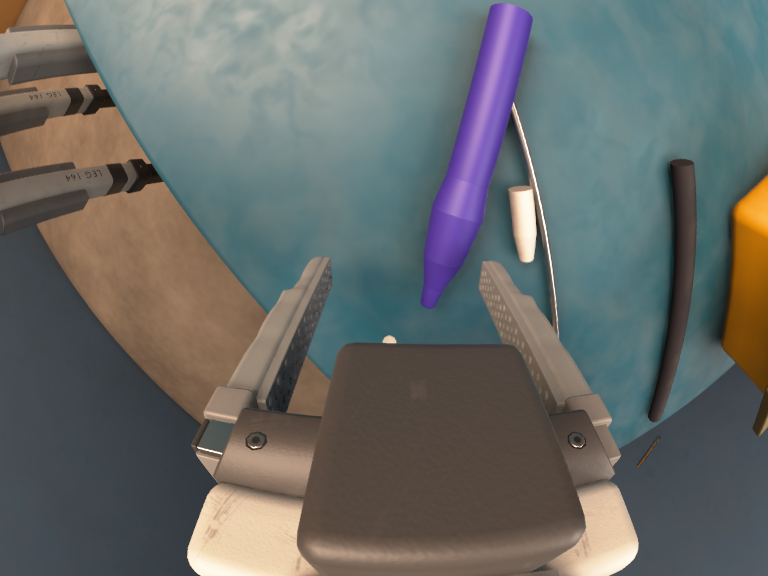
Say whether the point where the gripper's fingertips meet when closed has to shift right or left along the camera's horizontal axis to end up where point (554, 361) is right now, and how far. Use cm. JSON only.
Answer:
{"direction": "right", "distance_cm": 4.3}

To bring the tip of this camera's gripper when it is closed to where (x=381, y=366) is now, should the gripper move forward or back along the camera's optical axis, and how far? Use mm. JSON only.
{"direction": "back", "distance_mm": 123}

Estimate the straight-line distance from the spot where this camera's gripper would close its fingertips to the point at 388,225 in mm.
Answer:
46

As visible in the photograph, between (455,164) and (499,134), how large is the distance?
30mm

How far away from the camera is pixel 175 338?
1.227 m

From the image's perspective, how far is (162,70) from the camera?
0.145 m

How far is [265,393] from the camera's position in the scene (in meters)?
0.080

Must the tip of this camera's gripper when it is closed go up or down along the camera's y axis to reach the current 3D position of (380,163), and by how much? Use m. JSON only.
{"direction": "up", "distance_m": 0.068}

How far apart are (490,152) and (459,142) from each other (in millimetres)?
18

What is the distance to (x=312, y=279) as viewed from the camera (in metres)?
0.141

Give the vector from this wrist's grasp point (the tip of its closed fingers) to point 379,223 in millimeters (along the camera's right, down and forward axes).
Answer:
(-15, -33, 32)

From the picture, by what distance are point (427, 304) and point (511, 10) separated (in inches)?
7.37

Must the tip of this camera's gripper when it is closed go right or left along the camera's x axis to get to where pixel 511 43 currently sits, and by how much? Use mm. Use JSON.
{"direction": "right", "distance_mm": 55}

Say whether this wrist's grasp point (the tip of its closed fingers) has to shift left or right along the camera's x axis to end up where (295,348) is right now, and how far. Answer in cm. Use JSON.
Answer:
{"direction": "left", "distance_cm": 4.3}

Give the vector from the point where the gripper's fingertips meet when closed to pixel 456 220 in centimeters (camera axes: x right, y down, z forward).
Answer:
(2.7, -2.9, -0.2)

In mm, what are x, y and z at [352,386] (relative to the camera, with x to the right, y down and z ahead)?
(-4, 14, 42)

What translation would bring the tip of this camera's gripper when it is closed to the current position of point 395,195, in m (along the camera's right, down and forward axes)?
(-0.005, -0.050, 0.023)

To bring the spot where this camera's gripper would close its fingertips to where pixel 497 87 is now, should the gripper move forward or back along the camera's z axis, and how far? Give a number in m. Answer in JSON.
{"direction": "back", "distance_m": 0.034}

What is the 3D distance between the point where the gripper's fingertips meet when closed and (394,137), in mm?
82

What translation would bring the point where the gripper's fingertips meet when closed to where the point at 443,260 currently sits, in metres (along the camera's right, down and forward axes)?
(0.022, -0.008, 0.011)
